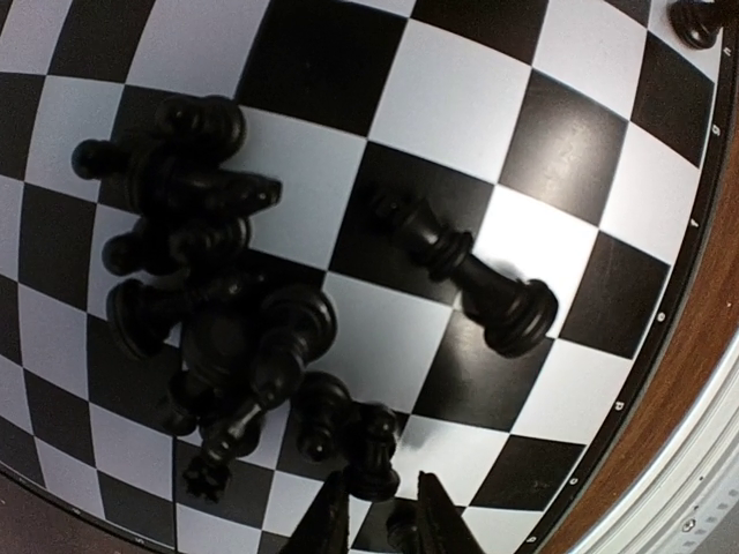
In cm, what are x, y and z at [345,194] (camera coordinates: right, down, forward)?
(-0.8, -2.1, 8.5)

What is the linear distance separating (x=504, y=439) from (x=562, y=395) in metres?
0.022

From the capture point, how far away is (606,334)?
9.8 cm

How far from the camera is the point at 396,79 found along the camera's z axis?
7.9cm

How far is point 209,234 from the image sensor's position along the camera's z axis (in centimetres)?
6.8

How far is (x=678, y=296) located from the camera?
97 millimetres

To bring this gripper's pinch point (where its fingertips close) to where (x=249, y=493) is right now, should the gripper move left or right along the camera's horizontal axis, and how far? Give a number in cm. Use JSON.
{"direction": "left", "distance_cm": 4.2}

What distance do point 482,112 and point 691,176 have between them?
0.230ft

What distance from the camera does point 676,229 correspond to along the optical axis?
92 mm

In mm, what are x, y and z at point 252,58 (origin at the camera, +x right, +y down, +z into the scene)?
(-29, -53, 76)

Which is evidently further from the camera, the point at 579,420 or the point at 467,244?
the point at 579,420

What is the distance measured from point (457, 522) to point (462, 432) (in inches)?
1.45

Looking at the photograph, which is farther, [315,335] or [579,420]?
[579,420]

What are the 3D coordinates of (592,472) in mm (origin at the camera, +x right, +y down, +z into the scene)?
(75, 65, 112)

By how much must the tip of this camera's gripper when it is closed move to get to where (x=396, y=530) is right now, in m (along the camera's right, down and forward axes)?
(0.004, 0.025, 0.016)

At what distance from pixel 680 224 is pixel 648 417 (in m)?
0.085

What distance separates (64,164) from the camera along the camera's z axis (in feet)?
0.257

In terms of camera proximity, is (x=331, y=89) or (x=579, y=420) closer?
(x=331, y=89)

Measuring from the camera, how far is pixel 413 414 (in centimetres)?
10.1

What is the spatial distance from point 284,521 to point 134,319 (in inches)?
3.27

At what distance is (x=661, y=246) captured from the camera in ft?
0.304

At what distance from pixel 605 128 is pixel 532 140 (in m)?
0.023

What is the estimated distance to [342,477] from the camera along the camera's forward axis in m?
0.088

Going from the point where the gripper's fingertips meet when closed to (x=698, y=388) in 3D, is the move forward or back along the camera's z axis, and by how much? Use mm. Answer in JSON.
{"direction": "forward", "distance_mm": 35}

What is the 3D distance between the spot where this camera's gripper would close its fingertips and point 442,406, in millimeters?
27
